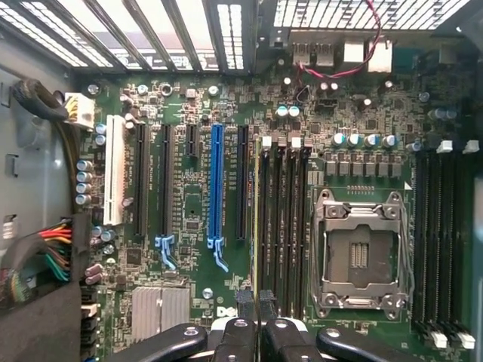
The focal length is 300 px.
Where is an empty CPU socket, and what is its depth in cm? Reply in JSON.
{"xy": [360, 253], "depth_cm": 24.0}
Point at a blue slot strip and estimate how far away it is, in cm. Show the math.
Location: (216, 188)
Edge pixels: (213, 124), (217, 265)
Apparent size = √((217 - 213)² + (265 - 124)²) = 141 px
Real size ≈ 11.0 cm
Depth = focal length × real size / apparent size = 300 × 11.0 / 141 = 23.4 cm
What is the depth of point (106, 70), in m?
0.242
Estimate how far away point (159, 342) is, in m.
0.080
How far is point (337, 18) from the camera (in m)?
0.195
